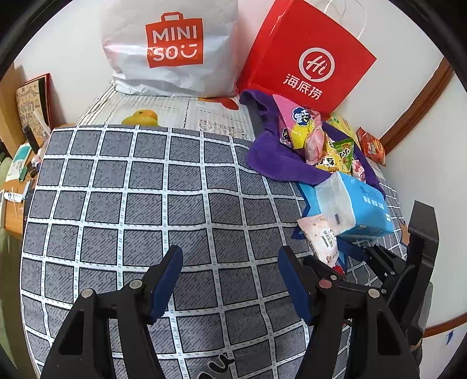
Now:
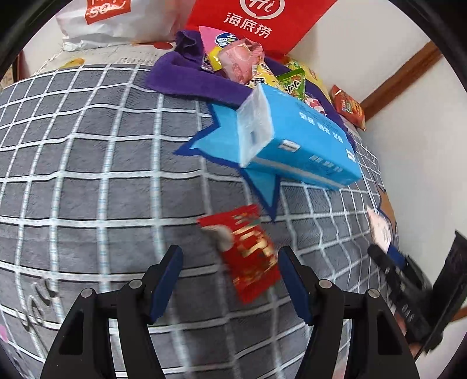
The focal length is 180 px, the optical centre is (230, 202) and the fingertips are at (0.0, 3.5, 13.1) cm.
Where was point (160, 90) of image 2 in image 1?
[265, 174]
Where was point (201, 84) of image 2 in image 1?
[297, 172]
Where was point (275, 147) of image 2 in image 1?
[354, 229]
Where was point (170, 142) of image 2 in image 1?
[287, 228]
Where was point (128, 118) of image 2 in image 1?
[249, 205]
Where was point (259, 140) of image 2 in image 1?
[343, 223]
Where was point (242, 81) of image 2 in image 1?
[317, 160]
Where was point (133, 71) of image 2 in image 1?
[230, 147]
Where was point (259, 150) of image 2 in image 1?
[343, 230]
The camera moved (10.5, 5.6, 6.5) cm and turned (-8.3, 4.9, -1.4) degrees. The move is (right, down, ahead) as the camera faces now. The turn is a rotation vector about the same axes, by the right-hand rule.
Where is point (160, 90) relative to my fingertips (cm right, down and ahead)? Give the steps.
Same point in image 1: (265, 174)
Lens distortion: too large to triangulate
Depth by eye ≈ 16.0 cm
Right of the camera ≈ -7.7 cm
Down from the camera ≈ -12.4 cm
From the fingertips = (right, down, depth) − fingertips = (-7.7, -12.4, 16.0) − (0.0, 3.5, 13.1) = (-7.7, -15.9, 2.9) cm
Between the fingers? no
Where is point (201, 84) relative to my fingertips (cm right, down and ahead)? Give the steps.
Same point in image 1: (297, 172)
Lens distortion: too large to triangulate
Depth by eye ≈ 16.1 cm
Right of the camera ≈ -3.1 cm
Down from the camera ≈ -12.7 cm
From the fingertips = (right, down, depth) − fingertips = (-3.1, -12.7, 16.1) − (0.0, 3.5, 13.1) = (-3.1, -16.2, 3.0) cm
Between the fingers? no
